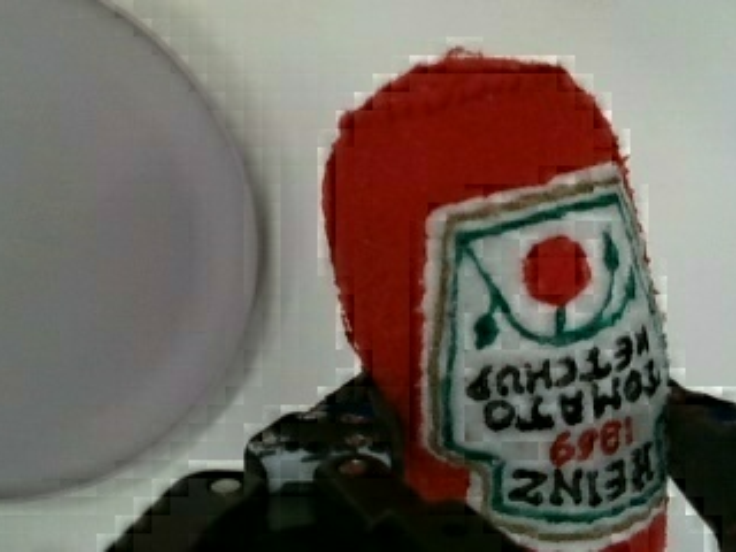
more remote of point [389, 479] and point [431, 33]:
point [431, 33]
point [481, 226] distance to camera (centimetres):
12.7
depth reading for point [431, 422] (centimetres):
13.0
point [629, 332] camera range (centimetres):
13.3
